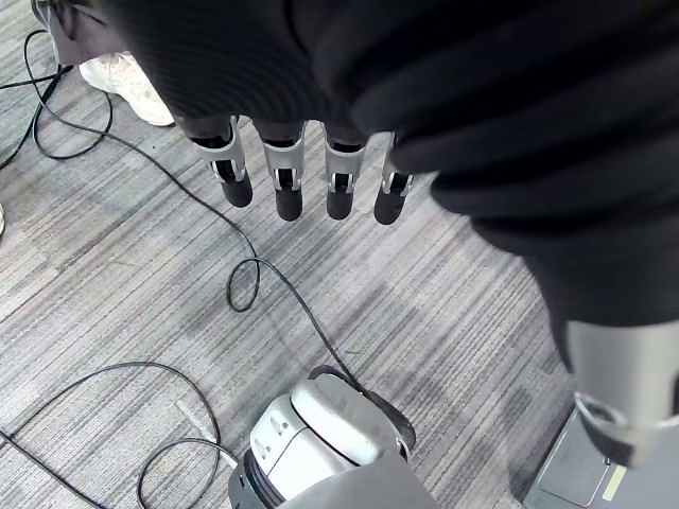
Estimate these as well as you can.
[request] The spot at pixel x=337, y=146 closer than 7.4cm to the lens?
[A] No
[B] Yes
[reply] A
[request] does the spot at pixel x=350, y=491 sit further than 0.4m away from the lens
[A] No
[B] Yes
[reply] A
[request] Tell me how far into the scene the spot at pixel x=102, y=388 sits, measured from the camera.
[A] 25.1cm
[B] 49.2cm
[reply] B
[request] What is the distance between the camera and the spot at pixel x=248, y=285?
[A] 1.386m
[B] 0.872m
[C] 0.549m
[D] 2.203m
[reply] C
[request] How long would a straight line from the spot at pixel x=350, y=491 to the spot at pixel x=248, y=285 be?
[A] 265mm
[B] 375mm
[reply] B
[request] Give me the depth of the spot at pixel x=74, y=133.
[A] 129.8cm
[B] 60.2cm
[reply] B
